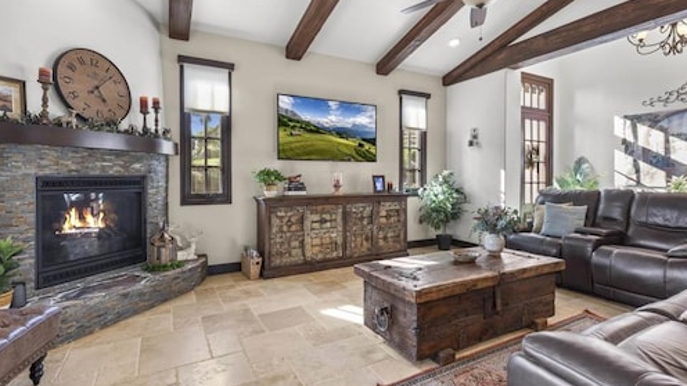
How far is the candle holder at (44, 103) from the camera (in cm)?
280.2
